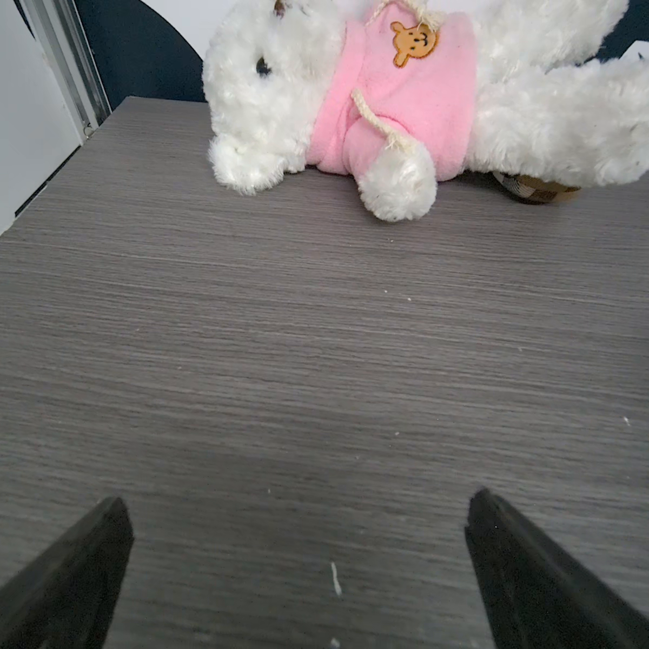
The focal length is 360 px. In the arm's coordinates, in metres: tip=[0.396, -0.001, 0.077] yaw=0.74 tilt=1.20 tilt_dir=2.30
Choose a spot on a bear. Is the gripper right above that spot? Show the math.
Bear: at (553, 113)
Spot straight below the gripper: (287, 566)
Gap right in the picture ~ 0.162 m
Gap up in the picture ~ 0.211 m
Picture right, in the arm's axes = (cos(yaw), sin(yaw)) = (cos(0.74), sin(0.74)) = (0.738, 0.674)
Picture up, in the arm's axes = (-sin(yaw), cos(yaw)) = (-0.674, 0.738)
Move = gap right * picture right + gap up * picture up = 0.162 * (0.738, 0.674) + 0.211 * (-0.674, 0.738) = (-0.023, 0.265) m
New position = tip + move = (0.396, -0.001) + (-0.023, 0.265) = (0.373, 0.264) m
Length of the move = sqrt((-0.023)**2 + 0.265**2) = 0.266 m
Lined up (within 0.02 m)? 0.266 >= 0.02, so no
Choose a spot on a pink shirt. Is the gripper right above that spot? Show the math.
Pink shirt: at (401, 106)
Spot straight below the gripper: (287, 566)
Gap right in the picture ~ 0.075 m
Gap up in the picture ~ 0.241 m
Picture right, in the arm's axes = (cos(yaw), sin(yaw)) = (cos(0.74), sin(0.74)) = (0.738, 0.674)
Picture up, in the arm's axes = (-sin(yaw), cos(yaw)) = (-0.674, 0.738)
Move = gap right * picture right + gap up * picture up = 0.075 * (0.738, 0.674) + 0.241 * (-0.674, 0.738) = (-0.107, 0.228) m
New position = tip + move = (0.396, -0.001) + (-0.107, 0.228) = (0.289, 0.227) m
Length of the move = sqrt((-0.107)**2 + 0.228**2) = 0.252 m
Lined up (within 0.02 m)? 0.252 >= 0.02, so no
